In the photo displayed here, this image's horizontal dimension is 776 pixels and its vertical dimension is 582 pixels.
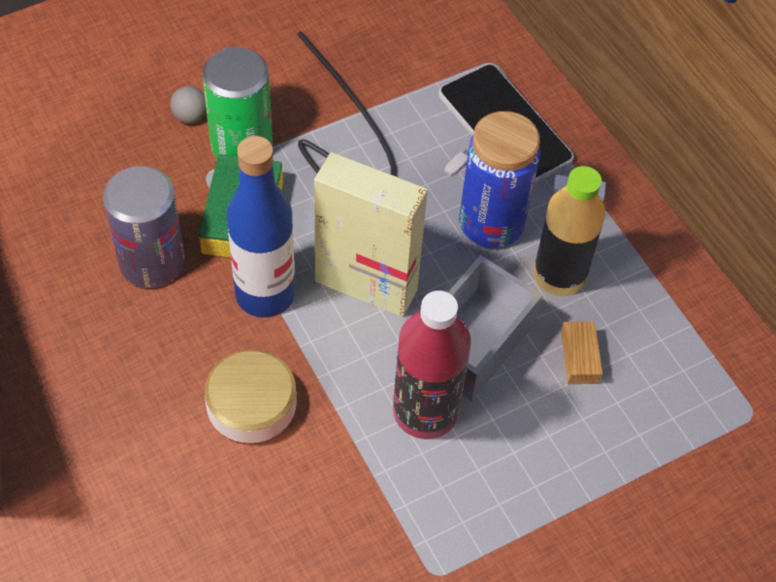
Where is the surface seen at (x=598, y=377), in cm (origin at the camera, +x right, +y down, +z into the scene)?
(20.2, 8.4, 133.2)

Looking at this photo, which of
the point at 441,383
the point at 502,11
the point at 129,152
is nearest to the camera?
the point at 441,383

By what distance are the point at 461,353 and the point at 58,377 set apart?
40.1 centimetres

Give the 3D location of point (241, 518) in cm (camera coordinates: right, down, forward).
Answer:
(-13.3, 20.7, 125.6)

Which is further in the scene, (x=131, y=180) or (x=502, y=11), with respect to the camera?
(x=502, y=11)

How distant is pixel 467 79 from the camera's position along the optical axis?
153.1 centimetres

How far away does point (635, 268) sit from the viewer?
1.416 m

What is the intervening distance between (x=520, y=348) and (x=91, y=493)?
0.432 m

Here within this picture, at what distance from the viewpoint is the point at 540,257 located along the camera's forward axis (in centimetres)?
136.8

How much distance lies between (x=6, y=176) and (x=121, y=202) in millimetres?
224

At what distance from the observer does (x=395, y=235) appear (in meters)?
1.262

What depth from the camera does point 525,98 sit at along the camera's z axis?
1530 mm

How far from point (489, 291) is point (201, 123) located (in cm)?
37.1

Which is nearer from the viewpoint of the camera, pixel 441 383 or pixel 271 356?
pixel 441 383

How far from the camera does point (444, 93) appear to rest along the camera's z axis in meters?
1.518

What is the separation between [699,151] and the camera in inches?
100.65

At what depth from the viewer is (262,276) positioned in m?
1.304
